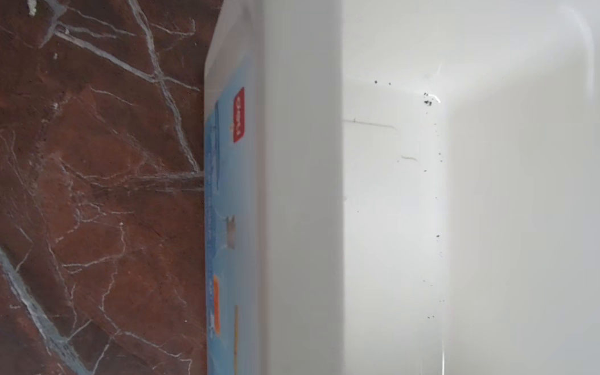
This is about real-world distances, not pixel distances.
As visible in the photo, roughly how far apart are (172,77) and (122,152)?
49 millimetres

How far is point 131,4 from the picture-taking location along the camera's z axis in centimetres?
22.4

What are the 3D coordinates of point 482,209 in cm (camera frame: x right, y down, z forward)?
(13.0, 1.6, 27.0)

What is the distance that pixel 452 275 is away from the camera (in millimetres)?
282

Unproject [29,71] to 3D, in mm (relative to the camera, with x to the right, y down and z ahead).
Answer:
(-133, -51, 201)

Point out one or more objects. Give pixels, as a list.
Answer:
- big white box [304,259]

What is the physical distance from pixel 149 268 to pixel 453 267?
0.213 meters

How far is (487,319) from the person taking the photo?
10.24 inches

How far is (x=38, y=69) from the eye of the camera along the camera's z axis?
0.203 m

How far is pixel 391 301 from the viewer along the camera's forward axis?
0.872 feet

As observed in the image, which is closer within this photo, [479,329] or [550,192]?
[550,192]

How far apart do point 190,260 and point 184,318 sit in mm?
32

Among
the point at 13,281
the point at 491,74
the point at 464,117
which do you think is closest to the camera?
the point at 13,281

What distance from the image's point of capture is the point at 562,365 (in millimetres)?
218

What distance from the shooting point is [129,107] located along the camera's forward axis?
0.218 meters

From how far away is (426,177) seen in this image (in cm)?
28.6

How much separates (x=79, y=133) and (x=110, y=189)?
0.099 ft

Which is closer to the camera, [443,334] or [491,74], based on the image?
[491,74]
